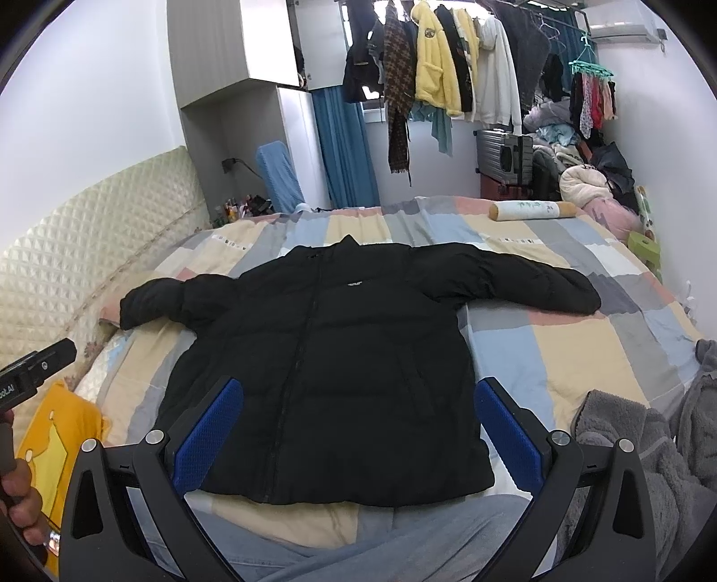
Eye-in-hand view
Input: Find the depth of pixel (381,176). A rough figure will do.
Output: 2.26 meters
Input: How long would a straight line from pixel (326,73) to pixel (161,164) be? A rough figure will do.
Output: 1.48 meters
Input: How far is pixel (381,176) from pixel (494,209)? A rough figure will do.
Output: 1.61 meters
